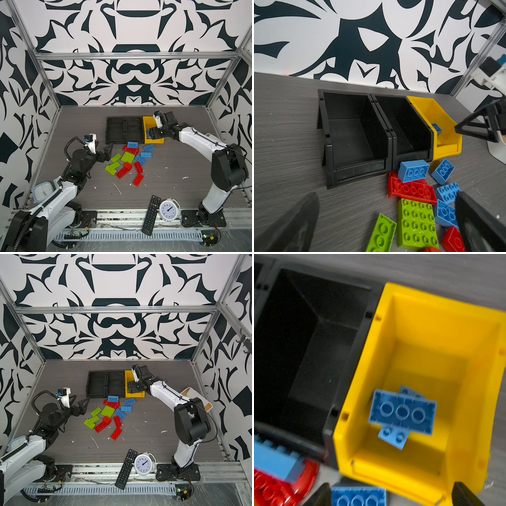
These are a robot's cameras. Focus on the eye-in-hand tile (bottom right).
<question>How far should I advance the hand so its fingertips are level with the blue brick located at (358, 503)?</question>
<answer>0.050 meters.</answer>
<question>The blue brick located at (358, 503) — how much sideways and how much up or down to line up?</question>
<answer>Left by 0.038 meters, down by 0.091 meters.</answer>
